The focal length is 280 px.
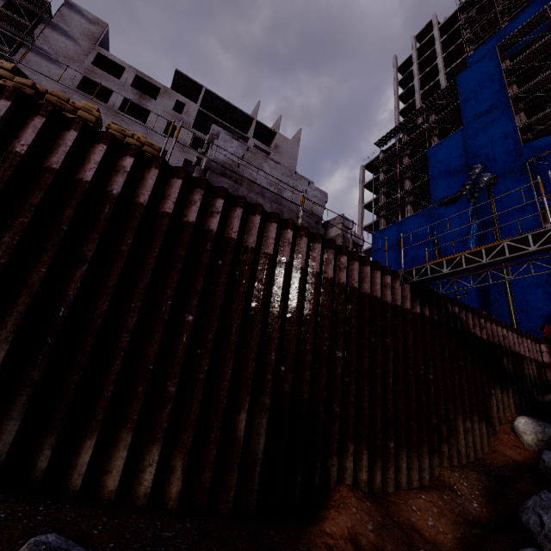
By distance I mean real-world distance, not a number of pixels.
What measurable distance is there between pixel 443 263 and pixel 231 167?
7.11 metres

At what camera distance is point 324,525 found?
5219mm

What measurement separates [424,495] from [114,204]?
9.65 meters

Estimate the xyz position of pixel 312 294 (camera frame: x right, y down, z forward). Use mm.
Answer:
(988, 511, 7266)

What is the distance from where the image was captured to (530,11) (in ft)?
102

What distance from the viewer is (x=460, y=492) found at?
7.32m

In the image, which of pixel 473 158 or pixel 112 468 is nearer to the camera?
pixel 112 468

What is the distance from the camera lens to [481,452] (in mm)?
9523

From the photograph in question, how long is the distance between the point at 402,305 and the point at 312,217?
13.9 feet

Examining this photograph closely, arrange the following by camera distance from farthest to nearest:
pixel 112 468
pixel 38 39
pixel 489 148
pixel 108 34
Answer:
pixel 108 34 → pixel 38 39 → pixel 489 148 → pixel 112 468

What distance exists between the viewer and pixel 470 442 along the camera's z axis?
9164 millimetres

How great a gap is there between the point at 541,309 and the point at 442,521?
20.1m

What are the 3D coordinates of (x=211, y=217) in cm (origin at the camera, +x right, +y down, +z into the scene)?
(-148, -134, 634)

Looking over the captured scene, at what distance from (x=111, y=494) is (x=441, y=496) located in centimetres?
750

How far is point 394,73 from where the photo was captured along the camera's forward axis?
173ft

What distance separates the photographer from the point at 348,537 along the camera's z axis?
507cm

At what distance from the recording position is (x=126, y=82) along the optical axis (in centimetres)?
3195

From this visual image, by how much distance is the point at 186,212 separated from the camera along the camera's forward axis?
610 centimetres

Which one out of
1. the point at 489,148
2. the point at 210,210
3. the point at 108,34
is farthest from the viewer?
the point at 108,34

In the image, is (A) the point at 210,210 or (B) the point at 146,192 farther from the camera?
(A) the point at 210,210

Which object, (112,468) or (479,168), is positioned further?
(479,168)

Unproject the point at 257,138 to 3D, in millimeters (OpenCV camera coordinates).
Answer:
(-2849, -22165, 44469)

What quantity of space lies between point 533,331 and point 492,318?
11.1 m
